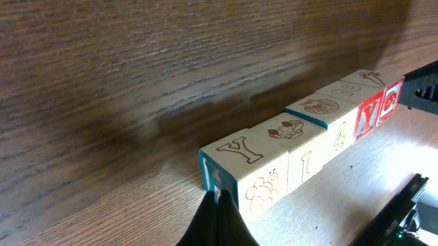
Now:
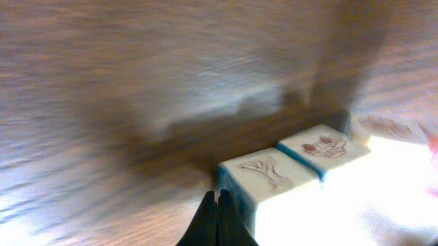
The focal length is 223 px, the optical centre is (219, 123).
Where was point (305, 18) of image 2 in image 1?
[218, 9]
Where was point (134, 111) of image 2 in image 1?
[24, 116]
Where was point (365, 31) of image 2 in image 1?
[285, 22]
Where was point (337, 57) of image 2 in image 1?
[259, 48]
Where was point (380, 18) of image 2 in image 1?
[297, 9]
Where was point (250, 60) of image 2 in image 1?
[161, 54]
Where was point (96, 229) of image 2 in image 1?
out of view
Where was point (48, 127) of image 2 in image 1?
out of view
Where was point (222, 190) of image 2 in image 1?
on the gripper
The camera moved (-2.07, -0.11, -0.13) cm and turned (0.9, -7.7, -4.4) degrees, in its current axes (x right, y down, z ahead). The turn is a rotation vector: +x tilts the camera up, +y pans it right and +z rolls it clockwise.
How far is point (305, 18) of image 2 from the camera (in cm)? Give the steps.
In image 1: (218, 9)
Lens distortion: small
Corrected for the turn = (218, 9) rotated by (-0.9, 7.7, 4.4) degrees = (257, 14)
Disparity in x = 257 − 305 = -48 px
Pixels from centre = 257 − 219 = 38 px
Depth = (focal length × move right − pixels from centre × move ahead) ÷ disparity = (223 × (-2.07) − 38 × (-0.13)) ÷ (-48) = (-461.61 − (-4.94)) ÷ (-48) = -456.67 ÷ (-48) = 9.5 cm
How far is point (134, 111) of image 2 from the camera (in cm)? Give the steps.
In image 1: (24, 116)
Lens distortion: small
Corrected for the turn = (24, 116) rotated by (-0.9, 7.7, 4.4) degrees = (73, 108)
Disparity in x = 73 − 134 = -61 px
Pixels from centre = 73 − 219 = -146 px
Depth = (focal length × move right − pixels from centre × move ahead) ÷ disparity = (223 × (-2.07) − (-146) × (-0.13)) ÷ (-61) = (-461.61 − 18.98) ÷ (-61) = -480.59 ÷ (-61) = 7.9 cm
